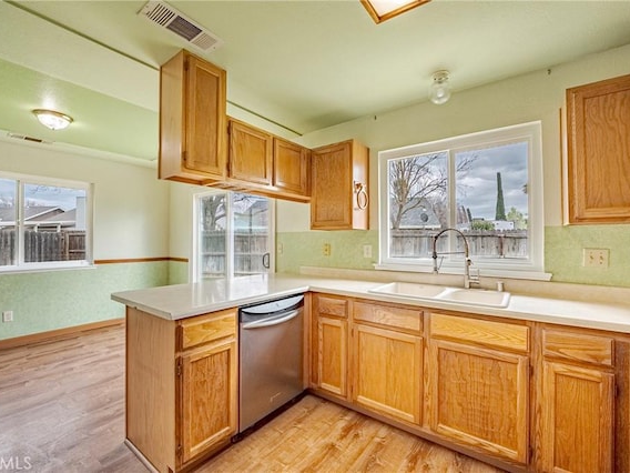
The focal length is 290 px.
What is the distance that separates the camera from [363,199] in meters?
2.66

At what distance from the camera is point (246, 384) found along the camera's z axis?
1846 mm

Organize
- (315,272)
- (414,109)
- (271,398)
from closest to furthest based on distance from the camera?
(271,398) → (414,109) → (315,272)

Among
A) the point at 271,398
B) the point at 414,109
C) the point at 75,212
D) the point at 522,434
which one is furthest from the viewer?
the point at 75,212

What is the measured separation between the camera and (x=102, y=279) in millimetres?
4231

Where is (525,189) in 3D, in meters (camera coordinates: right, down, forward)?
(1.51, -0.34, 2.07)

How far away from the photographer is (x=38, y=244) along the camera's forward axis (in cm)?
377

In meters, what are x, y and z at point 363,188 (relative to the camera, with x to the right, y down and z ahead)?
(0.45, -0.44, 2.67)

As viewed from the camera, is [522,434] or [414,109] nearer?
[522,434]

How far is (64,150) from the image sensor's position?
381cm

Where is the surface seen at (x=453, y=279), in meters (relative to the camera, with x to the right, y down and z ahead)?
(1.08, 0.33, 2.25)

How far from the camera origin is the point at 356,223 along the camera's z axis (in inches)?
101

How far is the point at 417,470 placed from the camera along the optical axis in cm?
161

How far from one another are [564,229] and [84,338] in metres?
5.11

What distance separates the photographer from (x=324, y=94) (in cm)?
238

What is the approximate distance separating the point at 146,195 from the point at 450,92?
14.9ft

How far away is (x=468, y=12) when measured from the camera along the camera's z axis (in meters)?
1.48

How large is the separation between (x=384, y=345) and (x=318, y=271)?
3.94 feet

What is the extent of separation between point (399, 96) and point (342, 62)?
0.67 metres

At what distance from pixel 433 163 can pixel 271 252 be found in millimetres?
1971

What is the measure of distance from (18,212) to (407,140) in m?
4.52

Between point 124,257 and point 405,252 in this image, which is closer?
point 405,252

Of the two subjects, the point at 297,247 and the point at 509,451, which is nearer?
the point at 509,451
